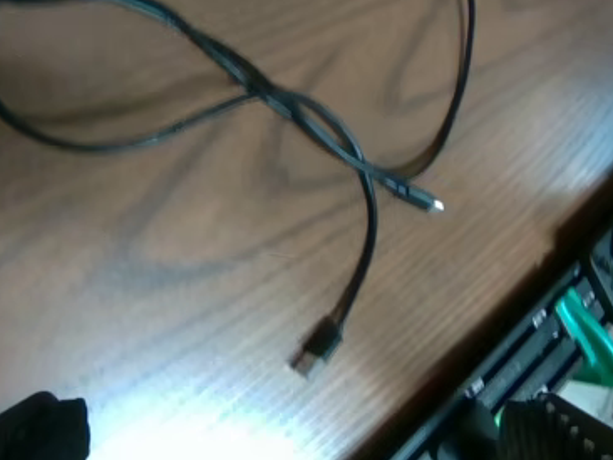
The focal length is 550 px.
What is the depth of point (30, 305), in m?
0.247
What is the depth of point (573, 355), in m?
0.369
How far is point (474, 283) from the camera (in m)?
0.362
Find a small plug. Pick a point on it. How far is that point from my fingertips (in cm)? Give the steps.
Where the fingertips would meet: at (291, 425), depth ~ 9.5 cm
Small plug: at (320, 343), depth ~ 30.7 cm
Forward = object depth - fingertip depth = 30.7 - 9.5 = 21.2 cm
Right of the fingertips ~ 1.4 cm
Down from the fingertips ~ 2.9 cm
Distance = sqrt(forward**2 + right**2 + down**2) = sqrt(21.2**2 + 1.4**2 + 2.9**2) = 21.4 cm
